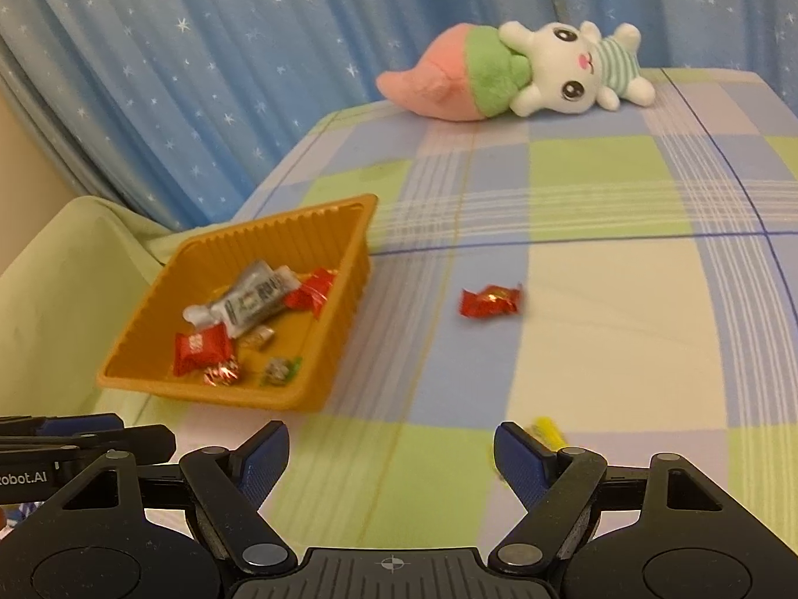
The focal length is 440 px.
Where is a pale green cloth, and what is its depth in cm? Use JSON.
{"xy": [74, 249], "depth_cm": 103.0}
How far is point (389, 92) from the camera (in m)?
0.602
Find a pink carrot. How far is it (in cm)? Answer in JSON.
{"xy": [515, 68], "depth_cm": 45.2}
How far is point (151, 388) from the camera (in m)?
0.324
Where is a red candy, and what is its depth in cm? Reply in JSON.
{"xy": [490, 301], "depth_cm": 31.5}
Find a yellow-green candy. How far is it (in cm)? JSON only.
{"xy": [550, 430], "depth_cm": 25.0}
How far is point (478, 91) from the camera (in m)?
0.469
